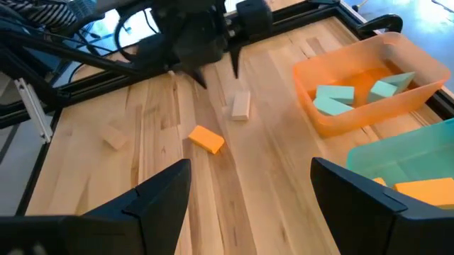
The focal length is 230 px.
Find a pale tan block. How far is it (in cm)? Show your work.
Pixel: (241, 105)
Endpoints: (232, 105), (250, 105)
Span in the image = 250 - 232 = 18 px
Real span ~ 3.4 cm
Distance = focal length * real span / span in the image = 230 * 3.4 / 18 = 43.4 cm
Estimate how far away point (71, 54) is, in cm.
49.7
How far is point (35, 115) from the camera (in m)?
0.53
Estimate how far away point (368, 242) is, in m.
0.07
